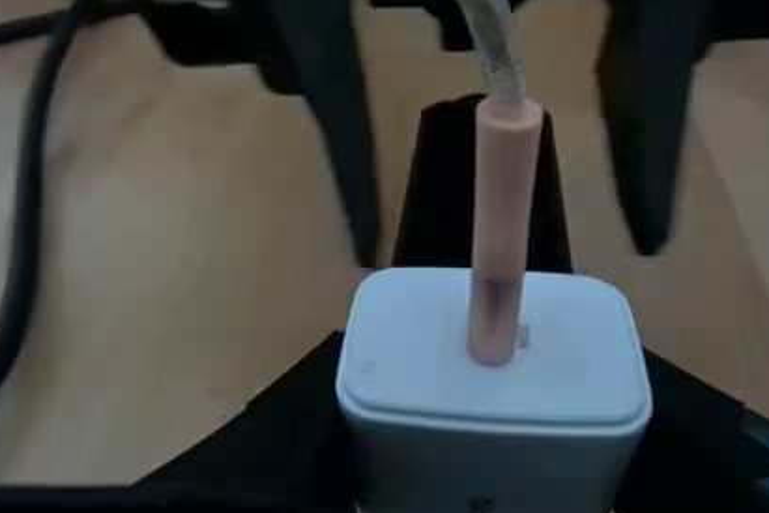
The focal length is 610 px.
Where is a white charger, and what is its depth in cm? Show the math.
Pixel: (491, 375)
Edges: (344, 415), (641, 432)
Span in pixels = √((641 - 344)² + (432 - 415)²) = 297 px
Physical span ≈ 3.7 cm
Distance = focal length × physical span / span in pixels = 610 × 3.7 / 297 = 7.6 cm
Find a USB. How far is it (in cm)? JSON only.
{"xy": [498, 216], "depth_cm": 7.3}
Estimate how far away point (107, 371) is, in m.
0.193
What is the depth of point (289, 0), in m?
0.131
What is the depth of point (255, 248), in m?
0.232
